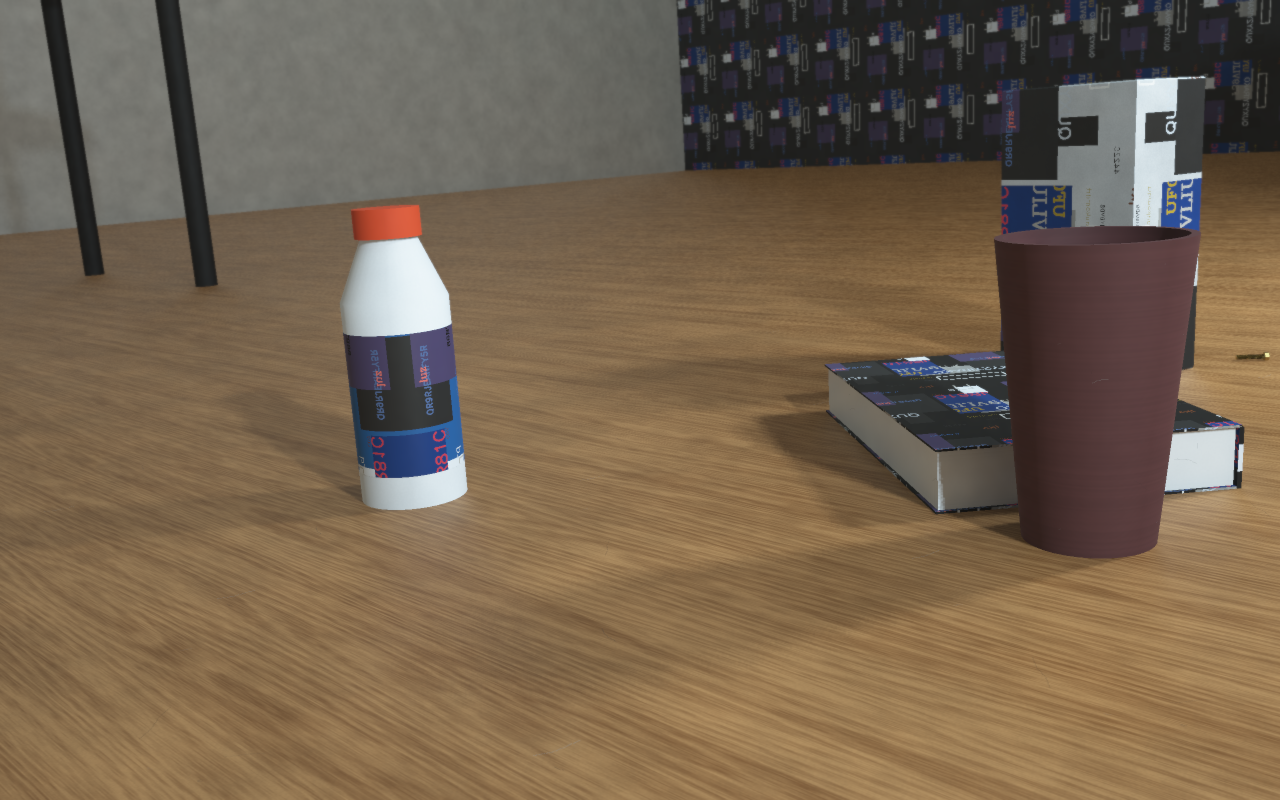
<question>what is distance of the cup located at (1094, 379) to the camera
Give it in millimetres.</question>
<answer>407 mm</answer>
<question>How much farther from the camera is the bottle located at (401, 366) than the point at (63, 750)? Give it in millimetres.</question>
<answer>189 mm</answer>
<question>distance from camera to the point at (212, 385)? Give it in millimetres.</question>
<answer>862 mm</answer>
<question>Which is further off, the point at (671, 19) or the point at (1024, 70)?</question>
<answer>the point at (671, 19)</answer>
<question>From the camera, how far is the point at (1137, 281)? Give it in millimetres.</question>
<answer>395 mm</answer>
